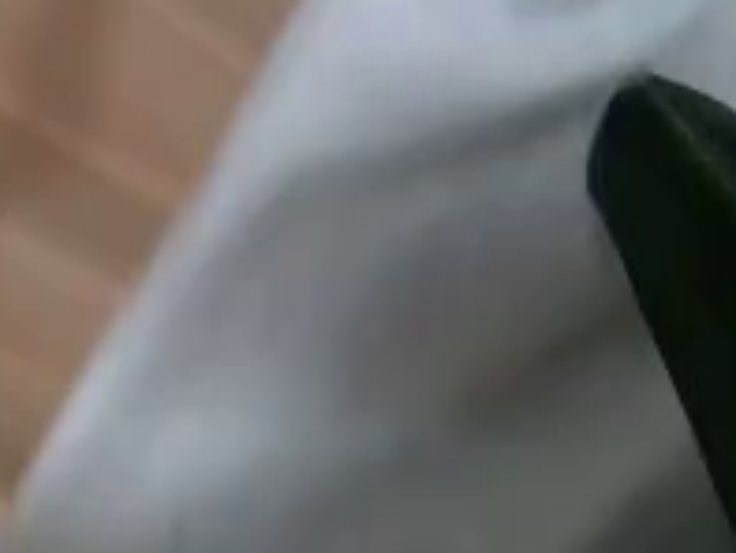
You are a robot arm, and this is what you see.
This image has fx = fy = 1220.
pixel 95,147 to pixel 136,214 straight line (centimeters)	5.9
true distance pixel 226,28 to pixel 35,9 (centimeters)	14.7
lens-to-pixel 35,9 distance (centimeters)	76.3
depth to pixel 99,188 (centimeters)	82.0
